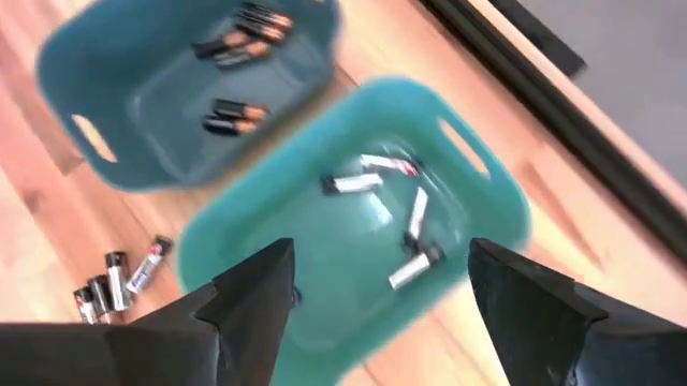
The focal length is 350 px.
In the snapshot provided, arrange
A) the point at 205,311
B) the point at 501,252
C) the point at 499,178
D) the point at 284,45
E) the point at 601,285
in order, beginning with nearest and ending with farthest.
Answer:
the point at 205,311 → the point at 501,252 → the point at 499,178 → the point at 601,285 → the point at 284,45

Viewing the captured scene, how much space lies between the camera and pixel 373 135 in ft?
0.96

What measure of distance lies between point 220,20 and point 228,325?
337mm

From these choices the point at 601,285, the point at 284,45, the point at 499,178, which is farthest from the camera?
the point at 284,45

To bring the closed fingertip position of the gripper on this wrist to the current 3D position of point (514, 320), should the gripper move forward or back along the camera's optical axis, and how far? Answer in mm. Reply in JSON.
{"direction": "back", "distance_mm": 28}

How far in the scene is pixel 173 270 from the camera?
300mm

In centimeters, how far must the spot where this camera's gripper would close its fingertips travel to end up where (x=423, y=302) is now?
14.6

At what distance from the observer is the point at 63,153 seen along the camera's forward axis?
0.33 meters

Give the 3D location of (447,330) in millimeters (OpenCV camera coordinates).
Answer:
(79, 107, 274)

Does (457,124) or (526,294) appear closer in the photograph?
(526,294)

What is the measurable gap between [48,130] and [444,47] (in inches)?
15.07

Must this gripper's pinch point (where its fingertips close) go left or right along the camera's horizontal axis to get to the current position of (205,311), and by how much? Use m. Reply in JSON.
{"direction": "left", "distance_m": 0.036}

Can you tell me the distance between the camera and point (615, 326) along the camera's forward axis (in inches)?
2.25

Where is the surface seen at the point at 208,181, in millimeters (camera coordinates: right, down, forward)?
(-121, -12, 303)

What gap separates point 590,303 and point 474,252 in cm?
3.8

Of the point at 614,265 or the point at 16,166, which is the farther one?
the point at 16,166

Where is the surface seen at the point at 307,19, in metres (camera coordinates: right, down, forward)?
(-0.034, -0.152, 0.298)

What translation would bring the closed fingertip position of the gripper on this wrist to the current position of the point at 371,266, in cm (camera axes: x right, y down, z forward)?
(0.9, 3.9, 17.3)

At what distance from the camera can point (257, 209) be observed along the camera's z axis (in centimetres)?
27.2

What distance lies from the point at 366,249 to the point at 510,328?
0.20m

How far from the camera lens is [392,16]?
1.045 ft

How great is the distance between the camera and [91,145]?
24.7 centimetres

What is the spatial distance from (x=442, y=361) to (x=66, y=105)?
0.35 m

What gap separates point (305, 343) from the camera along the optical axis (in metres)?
0.28

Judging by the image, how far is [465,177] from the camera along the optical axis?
0.26m

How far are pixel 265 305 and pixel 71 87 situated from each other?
0.963ft

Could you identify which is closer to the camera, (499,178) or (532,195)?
(499,178)
